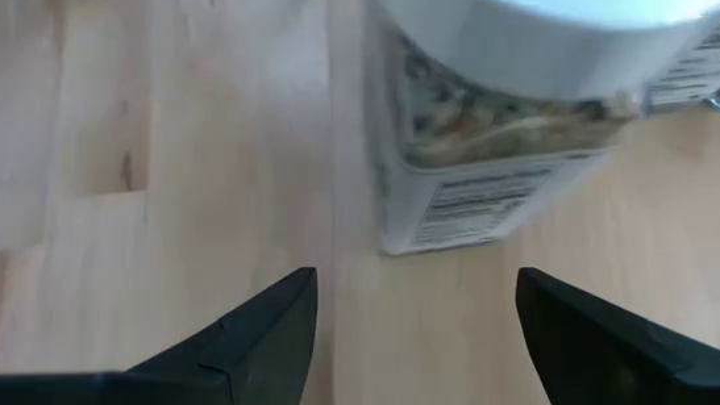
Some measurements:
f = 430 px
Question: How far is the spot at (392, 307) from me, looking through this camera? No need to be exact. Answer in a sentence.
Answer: The camera is separated from the spot at (392, 307) by 18 centimeters.

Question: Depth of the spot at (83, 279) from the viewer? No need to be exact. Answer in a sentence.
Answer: The range from the camera to the spot at (83, 279) is 18 centimeters.

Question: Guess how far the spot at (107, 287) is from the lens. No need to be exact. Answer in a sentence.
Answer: The camera sees the spot at (107, 287) at a depth of 18 centimeters.

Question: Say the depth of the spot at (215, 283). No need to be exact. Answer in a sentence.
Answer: The spot at (215, 283) lies at roughly 18 centimeters from the camera.

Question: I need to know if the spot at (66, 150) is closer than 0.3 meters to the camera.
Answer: yes

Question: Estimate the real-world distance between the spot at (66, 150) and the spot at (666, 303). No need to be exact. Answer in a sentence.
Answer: distance from the spot at (66, 150) to the spot at (666, 303) is roughly 26 centimeters

